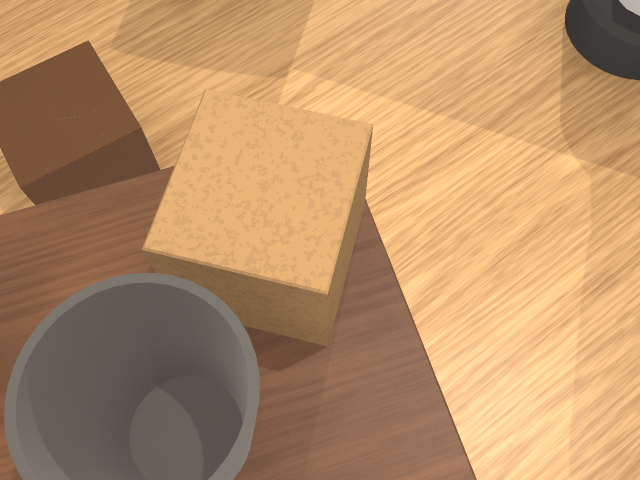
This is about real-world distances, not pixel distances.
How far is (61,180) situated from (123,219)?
49 mm

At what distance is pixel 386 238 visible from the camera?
0.361 m

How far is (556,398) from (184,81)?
267mm

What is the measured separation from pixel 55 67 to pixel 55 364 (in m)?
0.187

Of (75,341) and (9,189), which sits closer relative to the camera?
(75,341)

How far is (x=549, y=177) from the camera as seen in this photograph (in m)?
0.374

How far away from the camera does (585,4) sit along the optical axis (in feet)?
1.255

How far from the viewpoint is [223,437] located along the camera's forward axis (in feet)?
0.825

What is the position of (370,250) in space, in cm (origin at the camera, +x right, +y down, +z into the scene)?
(2.1, 0.4, 28.5)

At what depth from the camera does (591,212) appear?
36.5 centimetres

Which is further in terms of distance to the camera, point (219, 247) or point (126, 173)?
point (126, 173)

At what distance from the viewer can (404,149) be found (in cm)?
38.2

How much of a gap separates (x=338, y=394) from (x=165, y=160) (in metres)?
0.184

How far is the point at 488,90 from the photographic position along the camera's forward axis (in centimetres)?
39.8

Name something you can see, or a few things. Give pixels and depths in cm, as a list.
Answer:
- box [265, 211]: 22.2 cm

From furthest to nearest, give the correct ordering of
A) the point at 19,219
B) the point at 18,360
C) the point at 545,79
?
the point at 545,79 > the point at 19,219 > the point at 18,360

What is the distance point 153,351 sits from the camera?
237 millimetres

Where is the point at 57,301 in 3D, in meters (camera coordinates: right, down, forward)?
(-0.107, 0.025, 0.278)
